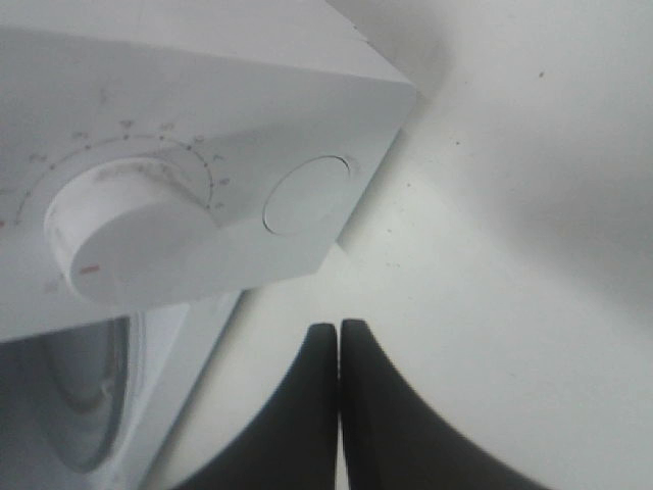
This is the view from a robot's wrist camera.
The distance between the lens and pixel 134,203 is 0.115 metres.
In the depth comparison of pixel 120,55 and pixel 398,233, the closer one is pixel 120,55.
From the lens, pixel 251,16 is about 0.158 metres away.
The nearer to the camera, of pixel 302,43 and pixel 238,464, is pixel 238,464.
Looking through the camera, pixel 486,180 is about 0.168 metres away.
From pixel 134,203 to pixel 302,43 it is 0.076 metres.
